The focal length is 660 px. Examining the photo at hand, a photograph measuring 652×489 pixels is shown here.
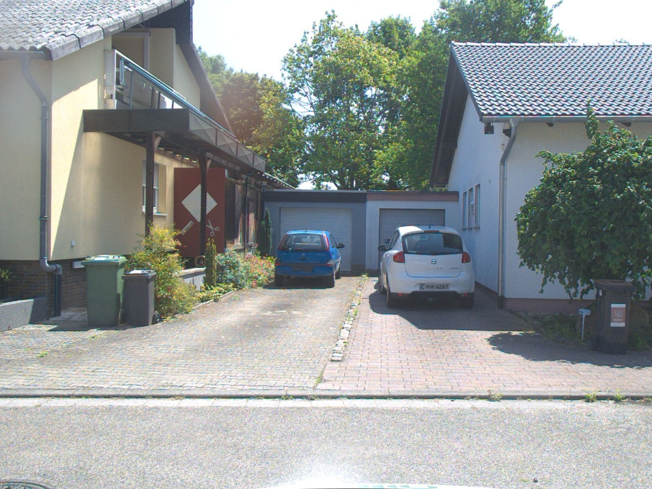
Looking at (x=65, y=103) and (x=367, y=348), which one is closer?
(x=367, y=348)

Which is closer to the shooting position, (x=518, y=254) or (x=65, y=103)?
(x=65, y=103)

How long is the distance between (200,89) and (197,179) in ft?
11.6

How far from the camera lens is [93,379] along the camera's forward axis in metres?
6.91

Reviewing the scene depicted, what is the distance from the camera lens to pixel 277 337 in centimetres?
980

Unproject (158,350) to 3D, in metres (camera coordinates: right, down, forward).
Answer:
(-2.18, 1.31, 8.69)

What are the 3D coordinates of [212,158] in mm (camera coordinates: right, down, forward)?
(-2786, -2016, 16264)

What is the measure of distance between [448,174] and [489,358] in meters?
18.0

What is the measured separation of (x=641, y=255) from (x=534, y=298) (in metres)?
4.05

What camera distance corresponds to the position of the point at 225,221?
1745 cm

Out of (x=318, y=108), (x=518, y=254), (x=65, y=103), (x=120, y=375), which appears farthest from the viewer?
(x=318, y=108)

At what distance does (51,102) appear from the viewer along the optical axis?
11.1 metres

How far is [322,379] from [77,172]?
23.1ft

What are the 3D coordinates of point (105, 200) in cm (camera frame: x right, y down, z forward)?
(-432, -83, 1309)

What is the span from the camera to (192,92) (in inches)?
745

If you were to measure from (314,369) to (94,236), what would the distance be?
6.78 m

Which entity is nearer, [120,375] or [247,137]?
[120,375]

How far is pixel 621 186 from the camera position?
8.92m

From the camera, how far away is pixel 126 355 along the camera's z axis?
27.3 ft

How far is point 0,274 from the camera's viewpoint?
10.9 meters

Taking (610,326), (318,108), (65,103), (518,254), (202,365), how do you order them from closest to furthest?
1. (202,365)
2. (610,326)
3. (65,103)
4. (518,254)
5. (318,108)

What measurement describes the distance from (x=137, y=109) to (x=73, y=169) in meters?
2.97

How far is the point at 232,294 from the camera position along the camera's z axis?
15625mm
